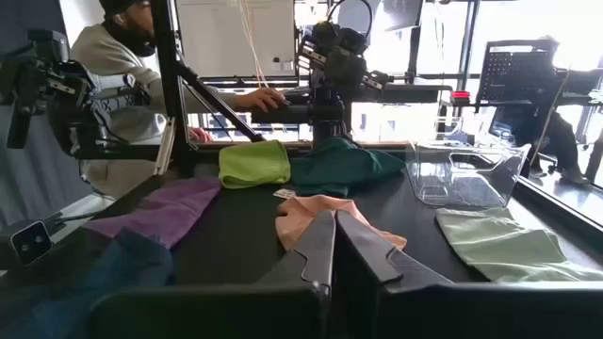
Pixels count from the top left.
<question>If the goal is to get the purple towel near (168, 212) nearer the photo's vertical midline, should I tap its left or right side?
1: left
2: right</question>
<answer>1: left</answer>
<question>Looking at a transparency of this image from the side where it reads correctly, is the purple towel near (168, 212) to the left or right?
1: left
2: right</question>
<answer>1: left</answer>
